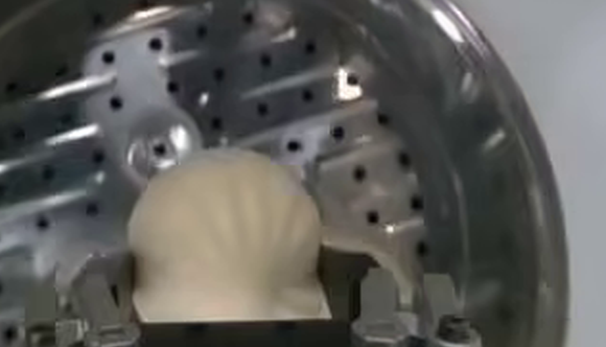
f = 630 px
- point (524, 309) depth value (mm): 282
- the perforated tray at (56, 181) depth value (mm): 302
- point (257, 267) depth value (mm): 230
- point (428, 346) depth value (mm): 164
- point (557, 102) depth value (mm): 527
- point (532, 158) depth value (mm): 272
